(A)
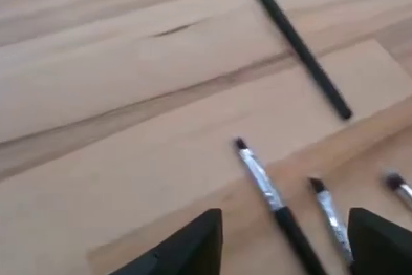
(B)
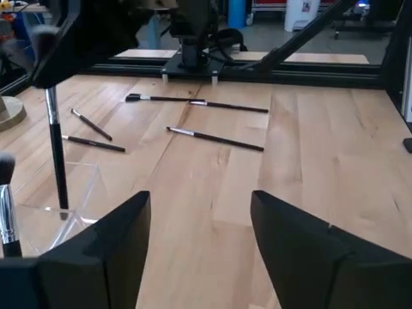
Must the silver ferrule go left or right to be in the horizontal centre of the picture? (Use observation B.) right
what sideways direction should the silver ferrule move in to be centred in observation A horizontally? left
